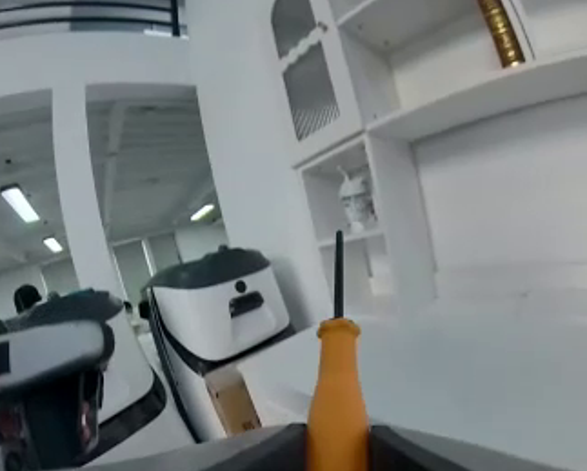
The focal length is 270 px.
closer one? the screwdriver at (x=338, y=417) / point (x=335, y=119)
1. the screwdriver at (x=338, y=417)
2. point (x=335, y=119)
1
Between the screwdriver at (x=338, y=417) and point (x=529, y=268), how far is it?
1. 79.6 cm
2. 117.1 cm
1
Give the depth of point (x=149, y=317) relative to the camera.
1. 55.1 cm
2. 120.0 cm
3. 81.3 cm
2
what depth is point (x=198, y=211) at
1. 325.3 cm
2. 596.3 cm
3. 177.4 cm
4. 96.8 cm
2
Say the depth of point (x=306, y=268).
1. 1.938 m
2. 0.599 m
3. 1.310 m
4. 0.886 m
3
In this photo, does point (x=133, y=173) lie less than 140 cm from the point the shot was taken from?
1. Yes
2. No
2
